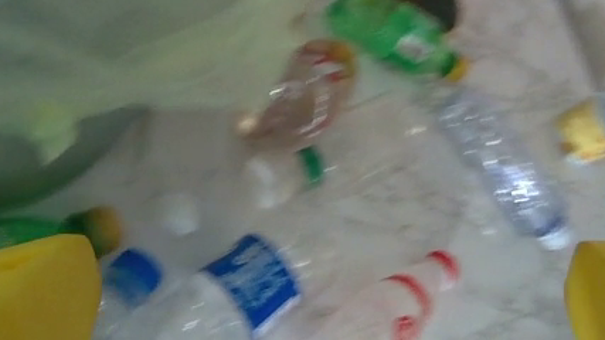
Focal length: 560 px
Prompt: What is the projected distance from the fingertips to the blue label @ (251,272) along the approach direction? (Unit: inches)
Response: 6.7 in.

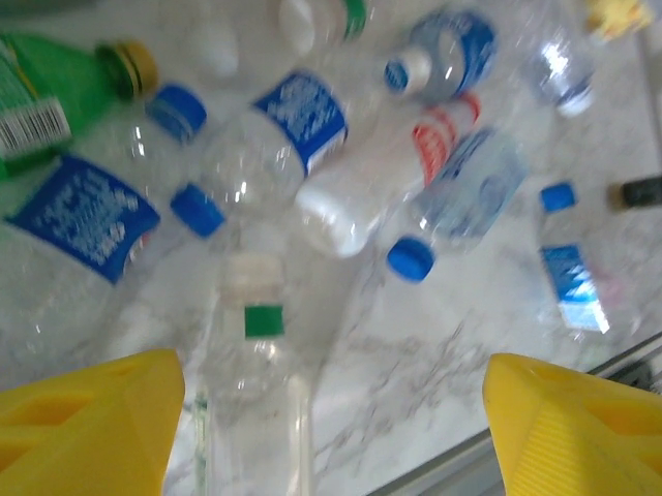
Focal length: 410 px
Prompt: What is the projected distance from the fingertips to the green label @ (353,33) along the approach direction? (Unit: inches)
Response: 10.2 in.

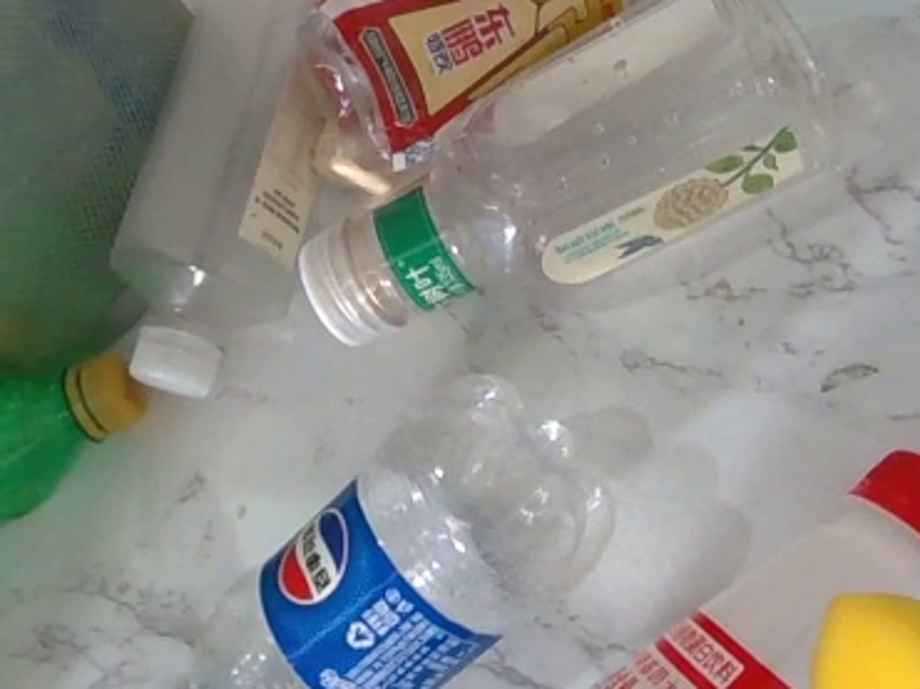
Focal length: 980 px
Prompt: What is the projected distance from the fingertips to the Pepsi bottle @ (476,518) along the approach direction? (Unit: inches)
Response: 4.8 in.

